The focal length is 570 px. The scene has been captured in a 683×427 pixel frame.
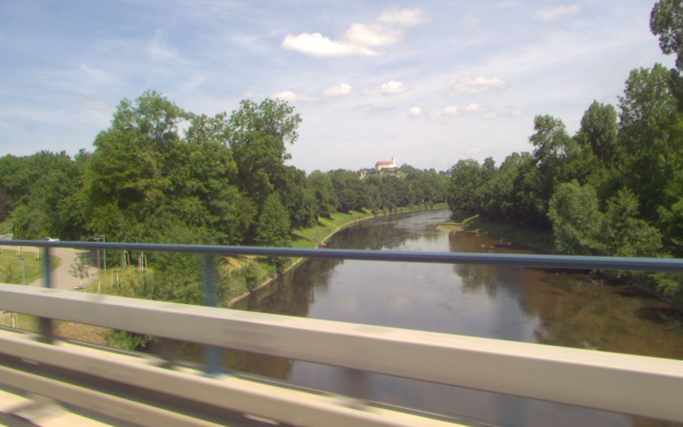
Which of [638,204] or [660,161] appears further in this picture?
[660,161]

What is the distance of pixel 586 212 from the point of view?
7400 centimetres

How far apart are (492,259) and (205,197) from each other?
75374mm

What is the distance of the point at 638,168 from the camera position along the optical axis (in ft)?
232

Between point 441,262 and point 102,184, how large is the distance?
232 feet

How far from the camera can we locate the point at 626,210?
72850 millimetres

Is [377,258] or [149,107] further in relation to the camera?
[149,107]

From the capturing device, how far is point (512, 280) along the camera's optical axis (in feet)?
10.00

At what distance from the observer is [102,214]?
68488 mm

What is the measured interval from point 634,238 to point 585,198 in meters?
9.30

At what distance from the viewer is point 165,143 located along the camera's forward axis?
7863 cm

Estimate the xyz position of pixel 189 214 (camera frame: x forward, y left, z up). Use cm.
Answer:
(7139, 1835, -12)

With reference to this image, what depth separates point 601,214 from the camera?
73215mm

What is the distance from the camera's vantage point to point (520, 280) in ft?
9.92

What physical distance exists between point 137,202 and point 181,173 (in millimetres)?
6204

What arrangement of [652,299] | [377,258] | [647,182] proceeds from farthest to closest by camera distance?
1. [647,182]
2. [652,299]
3. [377,258]

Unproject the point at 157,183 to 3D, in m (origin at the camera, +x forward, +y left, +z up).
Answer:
(69.70, 21.64, 3.47)

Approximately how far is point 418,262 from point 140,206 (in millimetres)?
71878

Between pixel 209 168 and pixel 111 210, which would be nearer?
pixel 111 210

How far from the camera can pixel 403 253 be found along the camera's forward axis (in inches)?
136

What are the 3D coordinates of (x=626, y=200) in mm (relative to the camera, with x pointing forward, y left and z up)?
(65809, -33730, 1438)

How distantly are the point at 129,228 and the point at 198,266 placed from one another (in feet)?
56.1

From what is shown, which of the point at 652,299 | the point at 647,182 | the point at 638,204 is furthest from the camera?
the point at 647,182
